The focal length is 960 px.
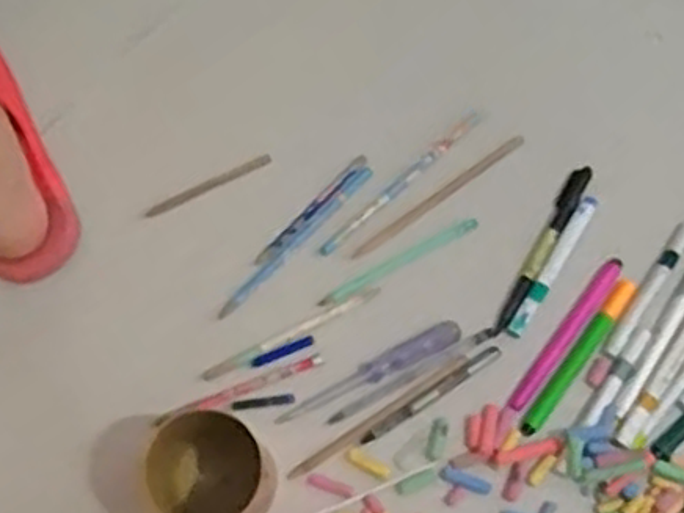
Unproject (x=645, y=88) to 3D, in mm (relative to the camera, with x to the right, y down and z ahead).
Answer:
(251, -139, 798)

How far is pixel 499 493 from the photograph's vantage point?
0.698 m

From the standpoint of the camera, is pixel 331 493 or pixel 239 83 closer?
pixel 331 493

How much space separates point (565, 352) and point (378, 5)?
1.105ft

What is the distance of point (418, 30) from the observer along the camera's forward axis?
822mm

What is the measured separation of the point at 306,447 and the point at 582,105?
1.168 feet

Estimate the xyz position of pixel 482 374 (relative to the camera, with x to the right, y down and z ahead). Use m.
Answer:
(0.105, 0.088, 0.721)

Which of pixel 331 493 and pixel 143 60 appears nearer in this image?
pixel 331 493

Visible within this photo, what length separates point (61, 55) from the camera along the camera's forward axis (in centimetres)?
83.0

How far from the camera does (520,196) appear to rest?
0.765m

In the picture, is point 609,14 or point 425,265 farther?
point 609,14

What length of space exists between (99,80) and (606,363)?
1.557ft

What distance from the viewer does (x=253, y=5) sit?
2.744 ft

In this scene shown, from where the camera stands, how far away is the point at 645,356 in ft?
2.358

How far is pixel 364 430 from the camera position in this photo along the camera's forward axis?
0.712 meters

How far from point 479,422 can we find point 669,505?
14.4cm

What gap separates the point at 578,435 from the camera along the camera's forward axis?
2.304 ft

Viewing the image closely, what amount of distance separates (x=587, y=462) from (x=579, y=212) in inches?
7.56

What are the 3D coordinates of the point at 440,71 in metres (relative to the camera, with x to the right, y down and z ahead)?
(0.082, -0.154, 0.806)

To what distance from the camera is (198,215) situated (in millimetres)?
771

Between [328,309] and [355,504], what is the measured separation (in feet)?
0.480
